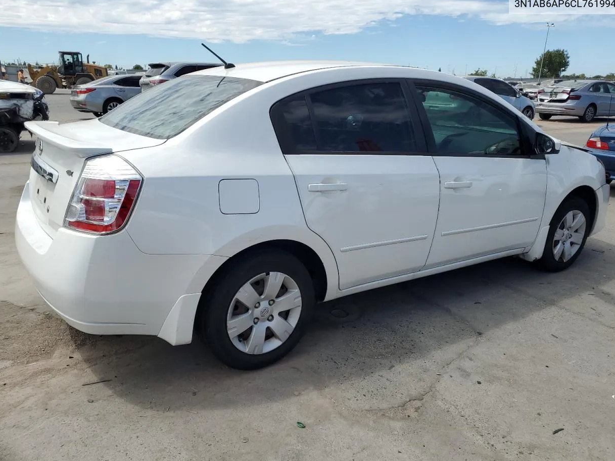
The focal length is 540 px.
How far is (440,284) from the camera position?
4617mm

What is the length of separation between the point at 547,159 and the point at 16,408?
408 cm

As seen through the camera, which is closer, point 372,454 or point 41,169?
point 372,454

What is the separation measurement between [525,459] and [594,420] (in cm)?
58

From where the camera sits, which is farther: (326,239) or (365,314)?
(365,314)

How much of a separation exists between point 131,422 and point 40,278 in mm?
892

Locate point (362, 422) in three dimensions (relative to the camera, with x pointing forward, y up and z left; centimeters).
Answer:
(273, -97, -28)

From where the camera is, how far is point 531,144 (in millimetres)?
4294

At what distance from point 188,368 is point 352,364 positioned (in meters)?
0.98

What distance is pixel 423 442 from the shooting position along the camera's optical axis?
2.61 metres

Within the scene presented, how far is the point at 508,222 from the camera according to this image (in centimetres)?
417

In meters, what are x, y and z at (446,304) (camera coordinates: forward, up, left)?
(4.19, -0.57, -1.08)

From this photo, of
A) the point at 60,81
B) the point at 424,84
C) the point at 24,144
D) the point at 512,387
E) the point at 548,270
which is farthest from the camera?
the point at 60,81

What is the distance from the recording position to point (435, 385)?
3.09m

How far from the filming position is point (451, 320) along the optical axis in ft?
12.9

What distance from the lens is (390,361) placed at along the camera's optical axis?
3328 millimetres

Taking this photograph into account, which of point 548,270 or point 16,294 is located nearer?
point 16,294

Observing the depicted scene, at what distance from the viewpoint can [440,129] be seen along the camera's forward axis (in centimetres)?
379

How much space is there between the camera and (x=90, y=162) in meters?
2.68

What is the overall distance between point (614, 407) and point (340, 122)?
2223 millimetres

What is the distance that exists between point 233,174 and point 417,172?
4.30 feet

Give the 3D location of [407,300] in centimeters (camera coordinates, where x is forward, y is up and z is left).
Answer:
(426, -55, -78)

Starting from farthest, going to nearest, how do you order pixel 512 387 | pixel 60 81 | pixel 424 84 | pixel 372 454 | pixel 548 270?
1. pixel 60 81
2. pixel 548 270
3. pixel 424 84
4. pixel 512 387
5. pixel 372 454
